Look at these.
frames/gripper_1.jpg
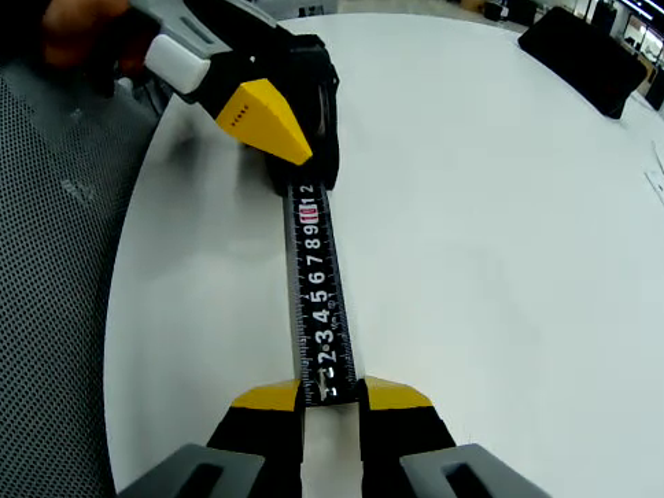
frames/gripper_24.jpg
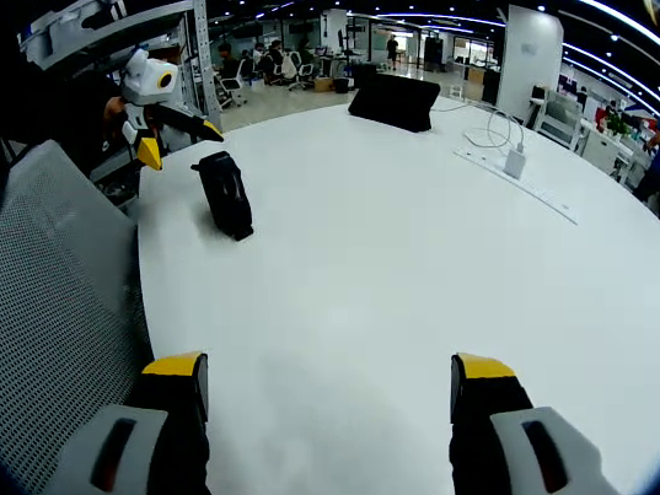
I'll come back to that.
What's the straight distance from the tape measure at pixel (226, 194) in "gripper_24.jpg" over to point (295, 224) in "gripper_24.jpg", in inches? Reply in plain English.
Measured point to point, the tape measure at pixel (226, 194) in "gripper_24.jpg" and point (295, 224) in "gripper_24.jpg" are 3.5 inches apart.
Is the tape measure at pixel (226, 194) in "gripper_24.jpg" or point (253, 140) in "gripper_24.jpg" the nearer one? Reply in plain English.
Of the two, the tape measure at pixel (226, 194) in "gripper_24.jpg" and point (253, 140) in "gripper_24.jpg", the one nearest the camera is the tape measure at pixel (226, 194) in "gripper_24.jpg".
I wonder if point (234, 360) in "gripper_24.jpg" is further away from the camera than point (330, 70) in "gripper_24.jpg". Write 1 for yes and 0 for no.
0
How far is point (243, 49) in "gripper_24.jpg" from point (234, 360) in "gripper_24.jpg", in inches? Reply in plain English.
The real-world distance between point (243, 49) in "gripper_24.jpg" and point (234, 360) in "gripper_24.jpg" is approximately 234.5 inches.
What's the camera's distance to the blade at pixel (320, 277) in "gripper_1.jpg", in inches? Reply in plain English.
The scene depth at the blade at pixel (320, 277) in "gripper_1.jpg" is 5.5 inches.
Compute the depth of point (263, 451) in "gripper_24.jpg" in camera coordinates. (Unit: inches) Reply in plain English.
From where the picture was taken, point (263, 451) in "gripper_24.jpg" is about 5.3 inches away.
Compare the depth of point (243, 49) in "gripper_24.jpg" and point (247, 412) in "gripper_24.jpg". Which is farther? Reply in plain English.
Depth comparison of point (243, 49) in "gripper_24.jpg" and point (247, 412) in "gripper_24.jpg": the farther is point (243, 49) in "gripper_24.jpg".
